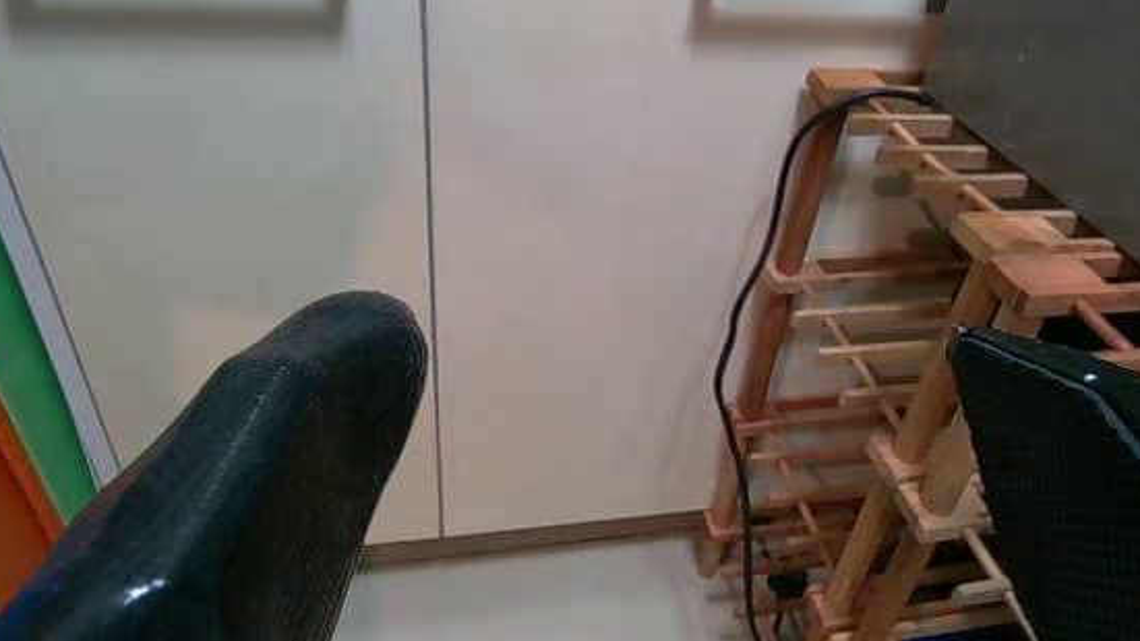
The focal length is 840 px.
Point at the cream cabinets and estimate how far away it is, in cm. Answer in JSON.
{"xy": [212, 176], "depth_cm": 61.2}
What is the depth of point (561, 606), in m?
0.925
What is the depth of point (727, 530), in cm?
92.1
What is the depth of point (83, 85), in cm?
55.5
